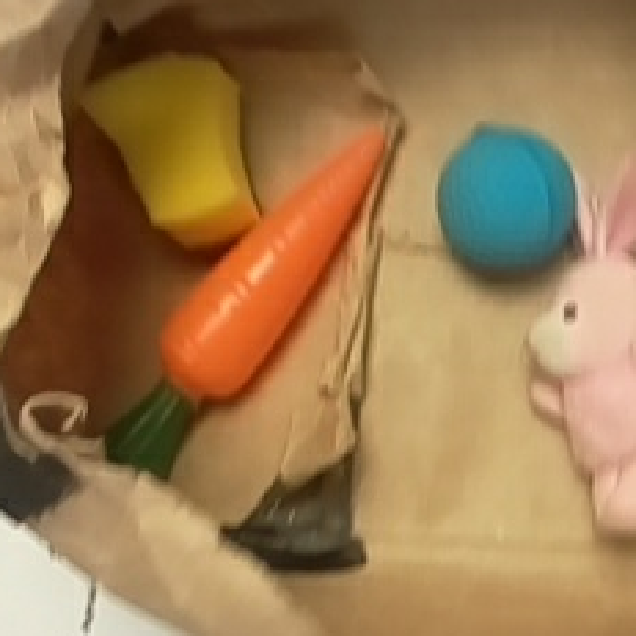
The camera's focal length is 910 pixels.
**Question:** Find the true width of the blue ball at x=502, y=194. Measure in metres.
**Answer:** 0.040 m, roughly.

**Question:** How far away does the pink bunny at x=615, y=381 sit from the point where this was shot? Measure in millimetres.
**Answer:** Looks like 253 mm.

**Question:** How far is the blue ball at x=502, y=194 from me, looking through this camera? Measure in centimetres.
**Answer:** Depth: 25.2 cm.

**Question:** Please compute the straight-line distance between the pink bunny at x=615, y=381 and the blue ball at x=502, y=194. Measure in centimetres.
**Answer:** About 6.1 cm.

